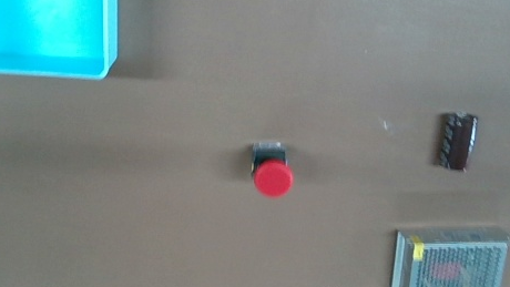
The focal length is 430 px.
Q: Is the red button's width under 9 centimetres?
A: yes
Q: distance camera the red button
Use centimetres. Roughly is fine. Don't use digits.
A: forty-three centimetres
